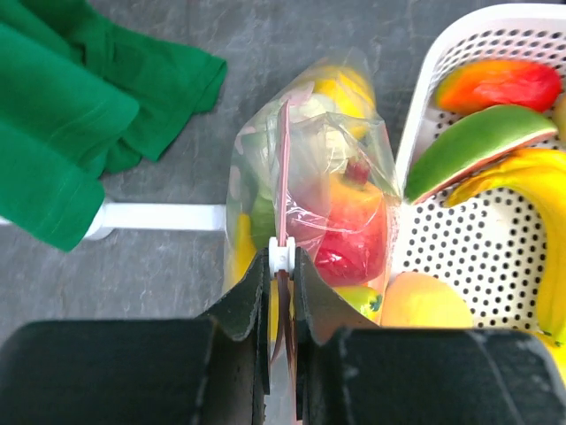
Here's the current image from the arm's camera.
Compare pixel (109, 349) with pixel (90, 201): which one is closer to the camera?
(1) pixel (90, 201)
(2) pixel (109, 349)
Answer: (2)
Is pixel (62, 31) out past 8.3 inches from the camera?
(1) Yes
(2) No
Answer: (1)
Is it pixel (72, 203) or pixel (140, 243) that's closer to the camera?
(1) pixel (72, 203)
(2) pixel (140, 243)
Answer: (1)
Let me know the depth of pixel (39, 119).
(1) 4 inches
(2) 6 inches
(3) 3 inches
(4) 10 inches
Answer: (2)
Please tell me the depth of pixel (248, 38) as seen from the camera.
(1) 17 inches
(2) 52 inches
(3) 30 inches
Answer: (1)
